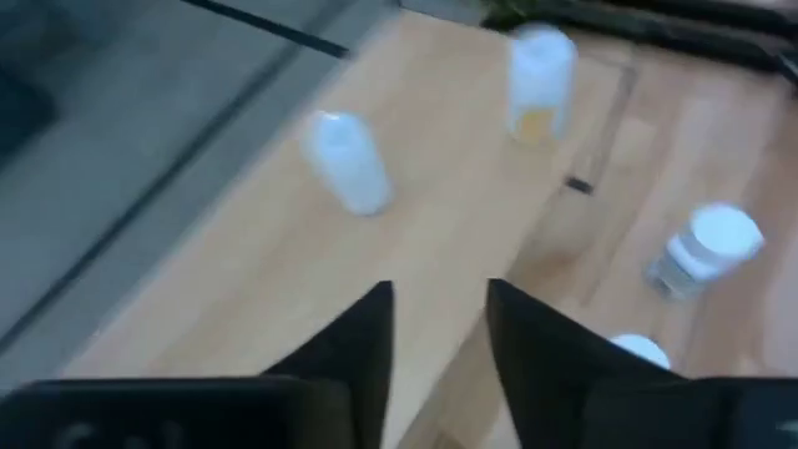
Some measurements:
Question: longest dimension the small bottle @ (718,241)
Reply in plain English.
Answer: Estimated 9.1 cm.

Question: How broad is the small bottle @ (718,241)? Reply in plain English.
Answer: About 4.0 cm across.

